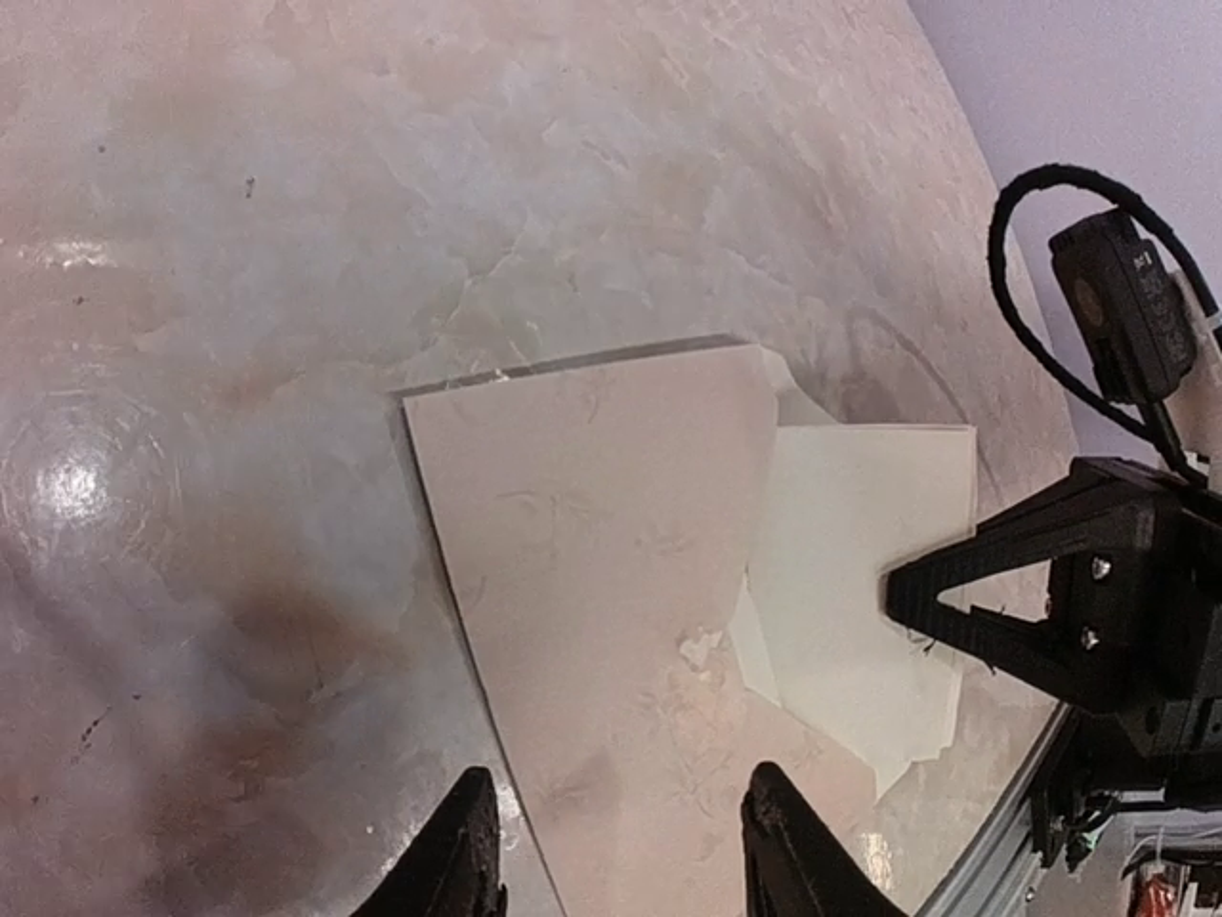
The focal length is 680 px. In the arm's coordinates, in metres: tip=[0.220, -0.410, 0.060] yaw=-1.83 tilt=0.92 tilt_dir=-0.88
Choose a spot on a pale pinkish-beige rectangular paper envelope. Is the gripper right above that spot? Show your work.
Pale pinkish-beige rectangular paper envelope: at (592, 535)
Where the gripper would land: (471, 745)
Offset right in the image ≈ 0.033 m
Offset up in the image ≈ 0.049 m
Image right, in the arm's axes = (cos(yaw), sin(yaw)) = (cos(-1.83), sin(-1.83)) = (-0.256, -0.967)
Image up, in the arm's axes = (-sin(yaw), cos(yaw)) = (0.967, -0.256)
Move = offset right × image right + offset up × image up = 0.033 × (-0.256, -0.967) + 0.049 × (0.967, -0.256) = (0.039, -0.044) m
New position = tip + move = (0.220, -0.410) + (0.039, -0.044) = (0.259, -0.454) m
Distance to move = √(0.039² + (-0.044)²) = 0.059 m
Lined up (within 0.02 m)? 0.059 ≥ 0.02, so no
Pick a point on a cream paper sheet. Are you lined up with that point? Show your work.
Cream paper sheet: at (860, 535)
Where the gripper would land: (471, 745)
Offset right in the image ≈ 0.106 m
Offset up in the image ≈ 0.049 m
Image right, in the arm's axes = (cos(yaw), sin(yaw)) = (cos(-1.83), sin(-1.83)) = (-0.256, -0.967)
Image up, in the arm's axes = (-sin(yaw), cos(yaw)) = (0.967, -0.256)
Move = offset right × image right + offset up × image up = 0.106 × (-0.256, -0.967) + 0.049 × (0.967, -0.256) = (0.020, -0.115) m
New position = tip + move = (0.220, -0.410) + (0.020, -0.115) = (0.240, -0.525) m
Distance to move = √(0.020² + (-0.115)²) = 0.117 m
Lined up (within 0.02 m)? 0.117 ≥ 0.02, so no
